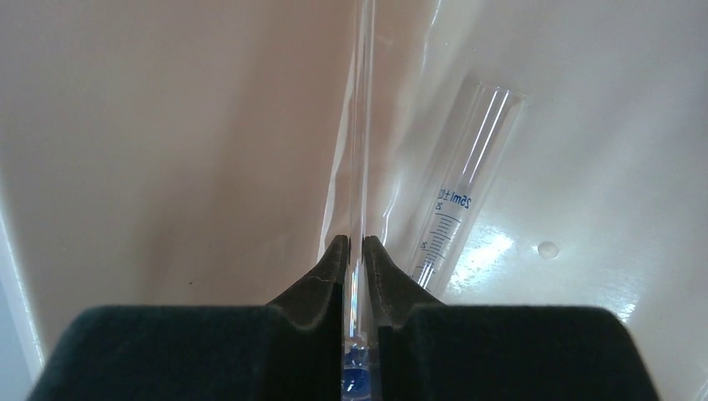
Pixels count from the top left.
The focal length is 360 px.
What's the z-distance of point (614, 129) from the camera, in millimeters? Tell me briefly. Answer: In camera coordinates, point (614, 129) has a depth of 133 millimeters.
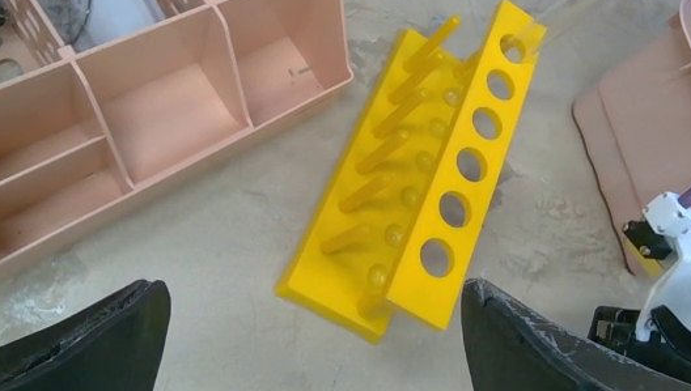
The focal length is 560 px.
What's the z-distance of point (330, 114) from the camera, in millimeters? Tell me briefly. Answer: In camera coordinates, point (330, 114) has a depth of 414 millimeters.
